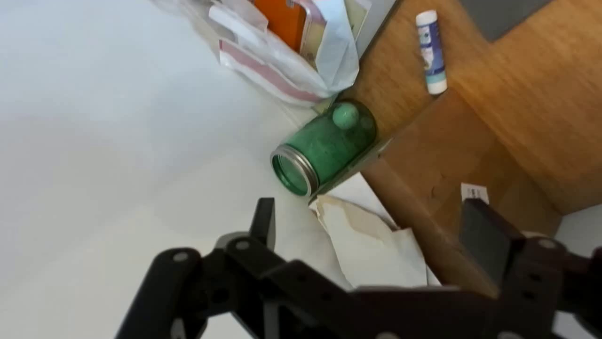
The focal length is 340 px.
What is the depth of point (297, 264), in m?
0.097
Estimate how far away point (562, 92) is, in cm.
35.3
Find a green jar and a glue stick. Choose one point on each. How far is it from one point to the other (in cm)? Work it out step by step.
Green jar: pixel (320, 149), depth ≈ 52.8 cm
Glue stick: pixel (427, 25), depth ≈ 39.1 cm
Offset in the image plane ≈ 17.4 cm
Depth offset = 52.8 - 39.1 = 13.7 cm
Straight-line distance = sqrt(offset in the image plane^2 + depth offset^2) = sqrt(17.4^2 + 13.7^2) = 22.1 cm
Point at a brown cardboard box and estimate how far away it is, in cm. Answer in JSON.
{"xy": [446, 152], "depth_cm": 38.1}
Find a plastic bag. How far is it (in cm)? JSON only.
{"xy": [254, 53], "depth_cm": 57.8}
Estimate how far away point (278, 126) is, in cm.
63.9
